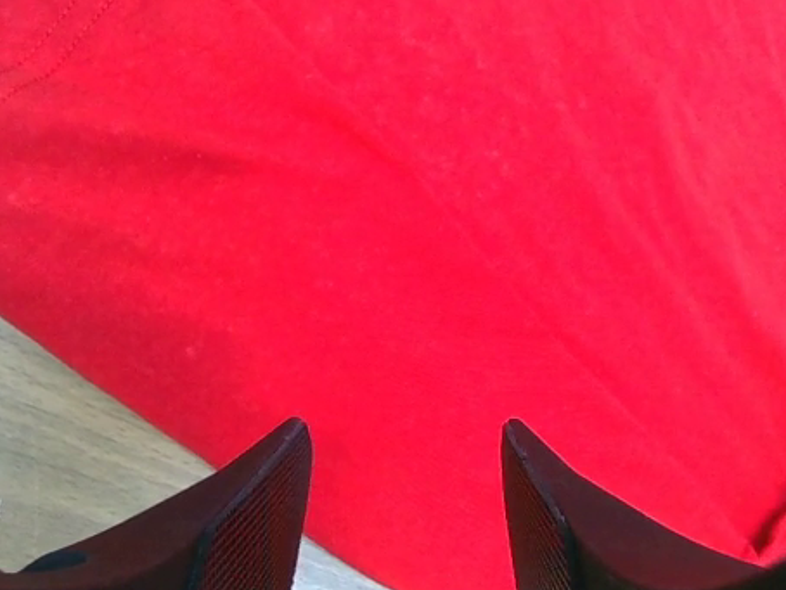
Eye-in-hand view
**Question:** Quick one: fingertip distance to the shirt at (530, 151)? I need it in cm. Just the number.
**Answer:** 14.9

